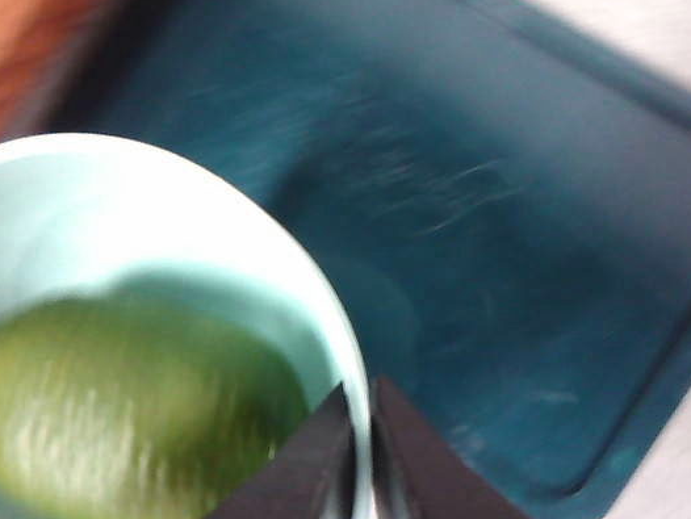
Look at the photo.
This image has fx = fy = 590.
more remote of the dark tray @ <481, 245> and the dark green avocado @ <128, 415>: The dark tray
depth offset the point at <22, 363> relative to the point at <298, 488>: 4 centimetres
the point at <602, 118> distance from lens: 22 centimetres
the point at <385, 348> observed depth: 23 centimetres
